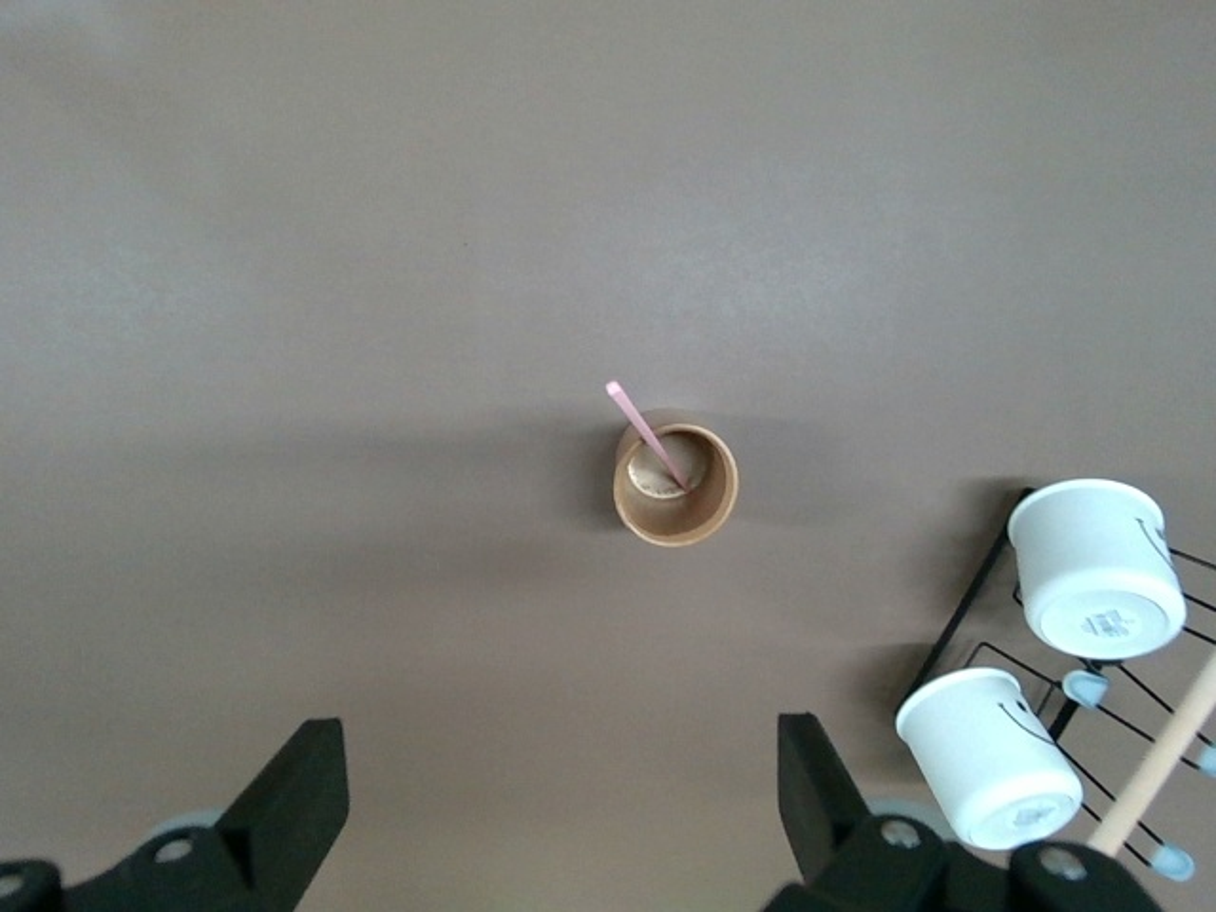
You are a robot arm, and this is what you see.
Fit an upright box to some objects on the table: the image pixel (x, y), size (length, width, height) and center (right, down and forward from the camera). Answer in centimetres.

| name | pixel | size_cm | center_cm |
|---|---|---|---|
| brown cup | [650, 502] | [8.6, 8.0, 11.8] | [4.4, 0.9, 53.7] |

